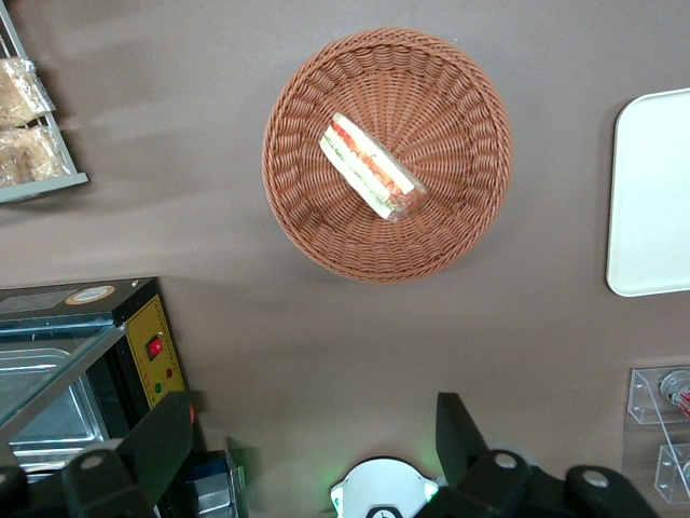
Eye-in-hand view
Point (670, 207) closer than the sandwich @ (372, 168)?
no
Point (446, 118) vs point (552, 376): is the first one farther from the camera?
no
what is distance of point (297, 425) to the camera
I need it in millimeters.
around 702 mm
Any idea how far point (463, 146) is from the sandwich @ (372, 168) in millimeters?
around 141 mm
